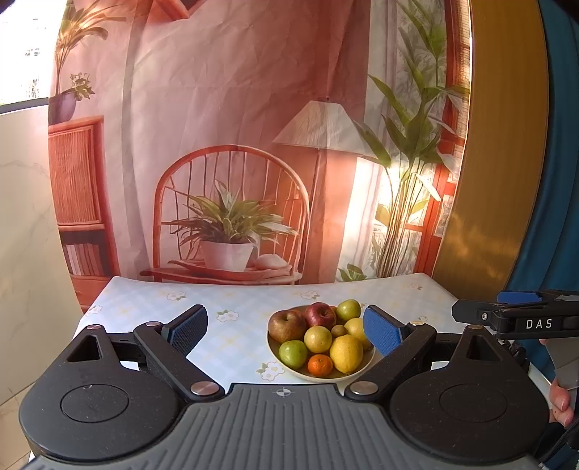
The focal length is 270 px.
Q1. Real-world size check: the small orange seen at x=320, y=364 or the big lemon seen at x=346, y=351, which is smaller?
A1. small orange

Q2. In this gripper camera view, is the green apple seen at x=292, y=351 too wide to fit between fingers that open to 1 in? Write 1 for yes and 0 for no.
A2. 1

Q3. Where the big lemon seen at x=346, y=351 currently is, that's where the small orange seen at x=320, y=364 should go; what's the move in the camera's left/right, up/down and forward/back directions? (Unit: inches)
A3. right by 1.6, then up by 0.7, then forward by 0.3

